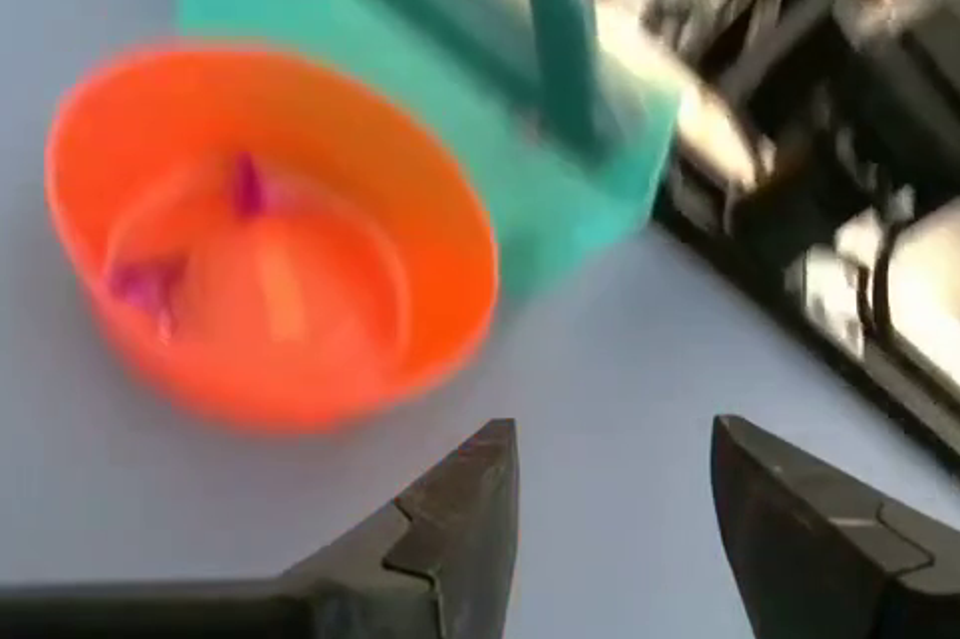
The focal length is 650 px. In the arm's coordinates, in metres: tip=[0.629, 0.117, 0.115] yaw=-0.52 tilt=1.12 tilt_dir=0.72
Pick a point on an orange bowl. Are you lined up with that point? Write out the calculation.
Orange bowl: pixel (335, 299)
Spot straight below the gripper: (375, 605)
Offset right in the picture ≈ -0.032 m
Offset up in the picture ≈ 0.092 m
Picture right, in the arm's axes = (cos(yaw), sin(yaw)) = (cos(-0.52), sin(-0.52)) = (0.868, -0.497)
Picture up, in the arm's axes = (-sin(yaw), cos(yaw)) = (0.497, 0.868)
Move = offset right × picture right + offset up × picture up = -0.032 × (0.868, -0.497) + 0.092 × (0.497, 0.868) = (0.018, 0.096) m
Goal = tip + move = (0.629, 0.117) + (0.018, 0.096) = (0.647, 0.213) m
Length of the move = √(0.018² + 0.096²) = 0.098 m
Lined up (within 0.02 m)? 0.098 ≥ 0.02, so no
